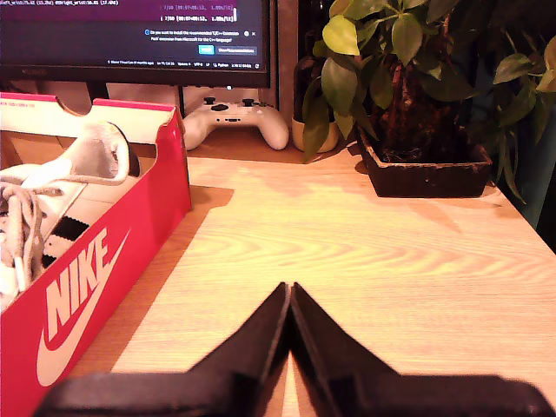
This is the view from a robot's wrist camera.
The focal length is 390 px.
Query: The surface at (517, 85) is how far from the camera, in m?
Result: The depth is 0.378 meters.
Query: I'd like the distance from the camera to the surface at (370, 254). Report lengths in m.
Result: It's 0.357 meters away.
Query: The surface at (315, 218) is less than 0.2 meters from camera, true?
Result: Nope.
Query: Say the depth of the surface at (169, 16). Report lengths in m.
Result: It's 0.409 meters away.
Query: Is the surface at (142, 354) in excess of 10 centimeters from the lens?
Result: Yep.
